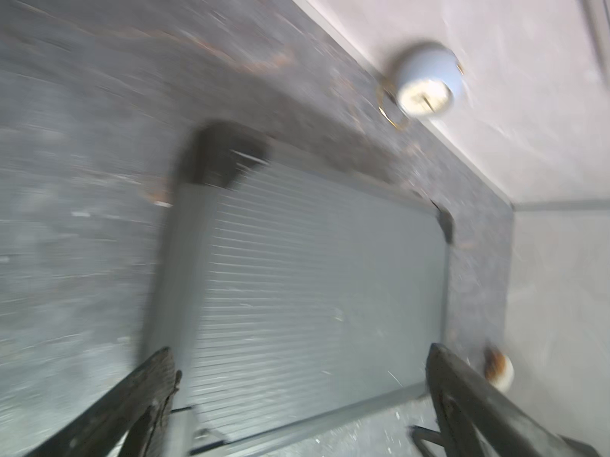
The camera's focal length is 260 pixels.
- To get the tool pointing straight at the black corner cap @ (232, 146), which way do I go and by how much?
- Left: 4.9 cm, up: 5.0 cm.
- How far forward must the end effector still travel before its fingertips draw even with the black corner cap @ (232, 146)?
- 12.3 cm.
